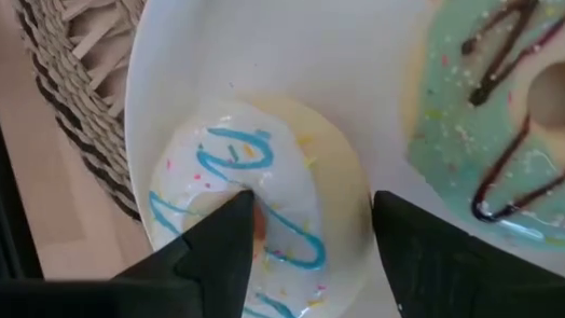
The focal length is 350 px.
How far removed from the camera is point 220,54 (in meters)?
0.141

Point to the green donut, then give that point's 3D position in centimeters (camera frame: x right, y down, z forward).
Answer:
[524, 121], at (5.8, -0.9, 8.3)

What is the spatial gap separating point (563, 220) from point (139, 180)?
0.136 meters

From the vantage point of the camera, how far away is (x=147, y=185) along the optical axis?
138 mm

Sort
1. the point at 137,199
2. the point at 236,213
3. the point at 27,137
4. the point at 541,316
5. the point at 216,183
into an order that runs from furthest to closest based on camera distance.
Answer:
the point at 27,137 > the point at 137,199 > the point at 216,183 > the point at 236,213 > the point at 541,316

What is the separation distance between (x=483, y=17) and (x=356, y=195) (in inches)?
2.24

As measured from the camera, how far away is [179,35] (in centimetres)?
13.5

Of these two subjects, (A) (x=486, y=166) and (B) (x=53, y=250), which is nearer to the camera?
(A) (x=486, y=166)

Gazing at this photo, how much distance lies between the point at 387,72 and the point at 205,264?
0.092 m

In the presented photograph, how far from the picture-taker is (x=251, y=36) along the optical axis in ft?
0.445

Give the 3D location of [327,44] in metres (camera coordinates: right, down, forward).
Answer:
(0.016, -0.042, 0.127)

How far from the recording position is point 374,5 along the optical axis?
119 mm

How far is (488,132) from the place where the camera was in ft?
0.277

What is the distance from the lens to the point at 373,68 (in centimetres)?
12.3

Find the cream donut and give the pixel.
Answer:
[255,229]

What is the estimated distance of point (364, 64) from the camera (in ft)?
0.407

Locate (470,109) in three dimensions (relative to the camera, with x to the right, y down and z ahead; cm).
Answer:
(4.6, -1.2, 8.5)

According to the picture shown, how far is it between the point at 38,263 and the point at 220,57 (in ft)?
0.602
